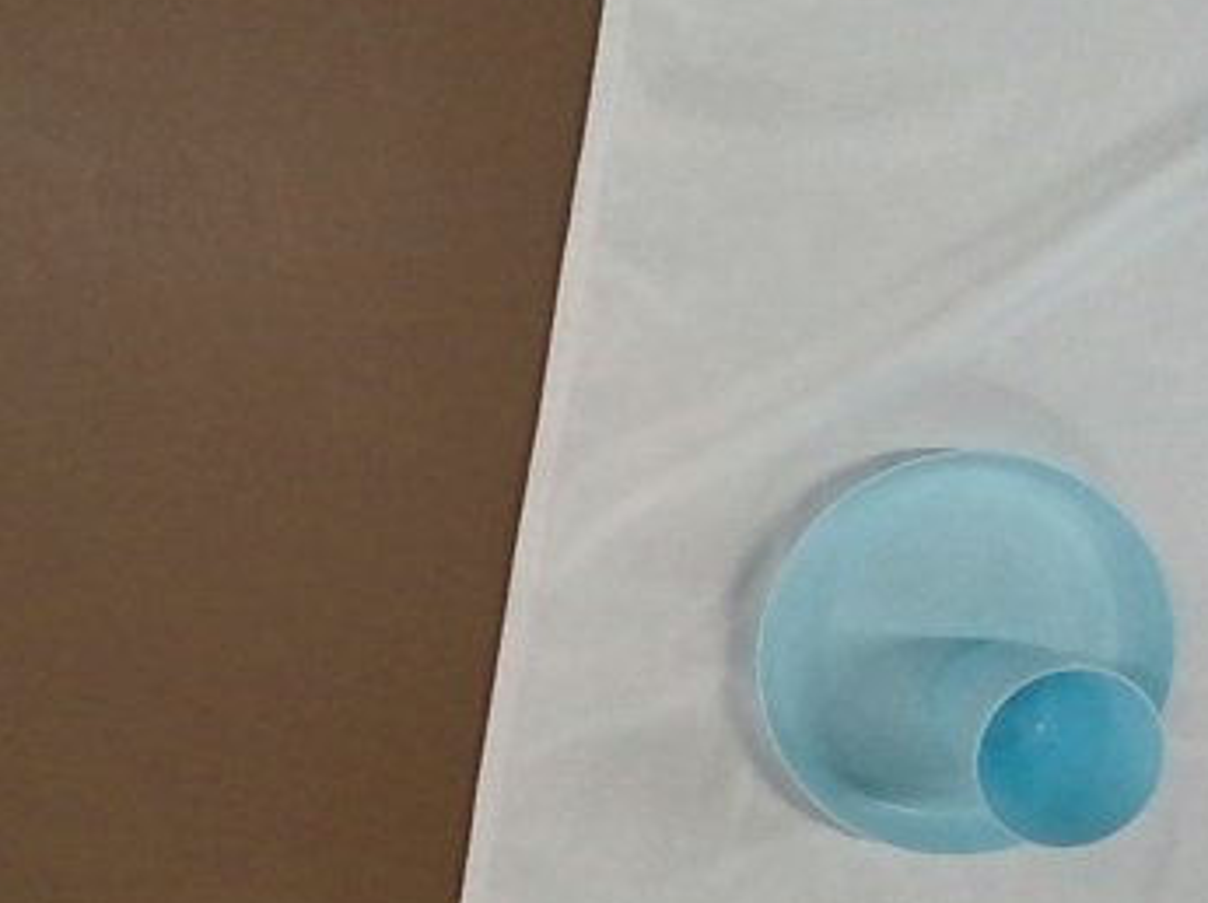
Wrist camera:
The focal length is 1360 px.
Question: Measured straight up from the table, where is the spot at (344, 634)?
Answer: 0.0 centimetres

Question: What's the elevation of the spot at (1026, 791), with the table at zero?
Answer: 7.0 centimetres

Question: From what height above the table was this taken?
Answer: 60.9 centimetres

